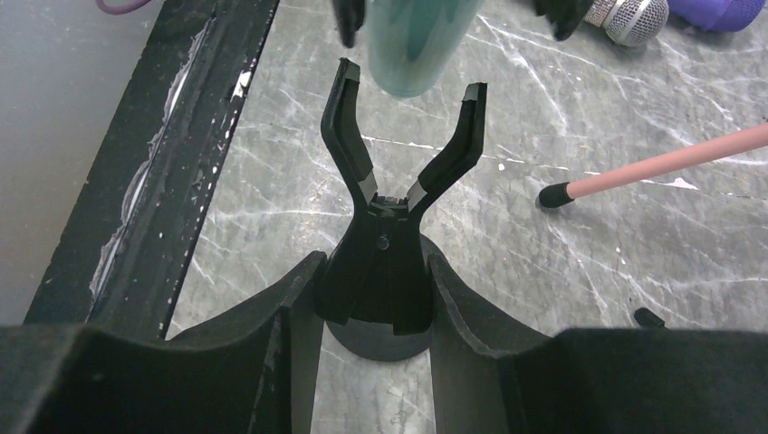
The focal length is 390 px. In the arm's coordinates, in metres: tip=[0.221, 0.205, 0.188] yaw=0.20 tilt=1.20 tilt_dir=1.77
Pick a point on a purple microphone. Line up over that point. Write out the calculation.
Purple microphone: at (724, 22)
Where the gripper would land: (375, 264)
Gap right in the image ≈ 0.324 m
Gap up in the image ≈ 0.266 m
Image right, in the arm's axes = (cos(yaw), sin(yaw)) = (cos(0.20), sin(0.20)) = (0.980, 0.199)
Image up, in the arm's axes = (-sin(yaw), cos(yaw)) = (-0.199, 0.980)
Move = gap right × image right + gap up × image up = 0.324 × (0.980, 0.199) + 0.266 × (-0.199, 0.980) = (0.265, 0.325) m
New position = tip + move = (0.221, 0.205) + (0.265, 0.325) = (0.486, 0.530) m
Distance to move = √(0.265² + 0.325²) = 0.419 m
Lined up before the move (within 0.02 m)? 0.419 ≥ 0.02, so no
